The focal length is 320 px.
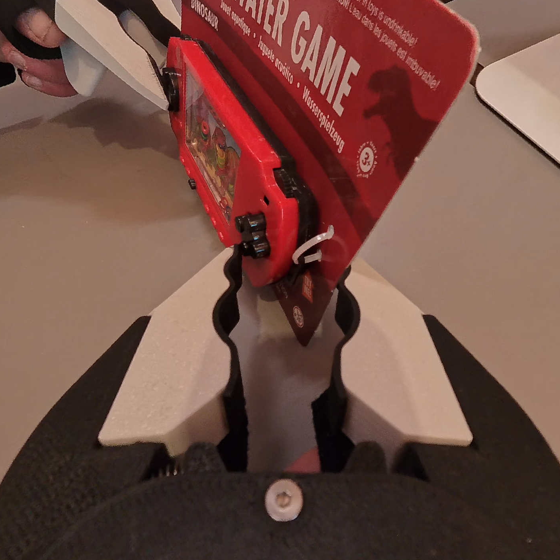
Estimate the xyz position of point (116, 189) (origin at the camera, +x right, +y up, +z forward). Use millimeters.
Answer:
(-128, 71, 254)

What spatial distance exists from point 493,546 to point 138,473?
0.06 m

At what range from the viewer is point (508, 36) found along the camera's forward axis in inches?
10.09

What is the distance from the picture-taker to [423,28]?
73 mm

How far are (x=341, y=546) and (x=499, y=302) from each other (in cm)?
17.0

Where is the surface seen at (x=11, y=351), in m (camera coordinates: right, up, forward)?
(-0.169, -0.045, 0.207)

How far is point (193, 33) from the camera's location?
0.18m

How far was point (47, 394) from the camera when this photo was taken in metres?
0.19

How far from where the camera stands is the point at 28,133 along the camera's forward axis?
0.990ft

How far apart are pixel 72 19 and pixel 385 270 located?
8.44 inches

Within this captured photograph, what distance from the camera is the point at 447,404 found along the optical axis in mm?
67

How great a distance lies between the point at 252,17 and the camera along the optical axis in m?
0.13

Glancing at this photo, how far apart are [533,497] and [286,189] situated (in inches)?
4.23

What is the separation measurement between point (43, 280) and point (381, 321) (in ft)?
0.78

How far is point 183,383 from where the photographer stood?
0.07 metres

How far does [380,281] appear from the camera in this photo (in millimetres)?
107

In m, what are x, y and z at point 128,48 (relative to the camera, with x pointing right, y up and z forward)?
(-0.084, 0.128, 0.179)
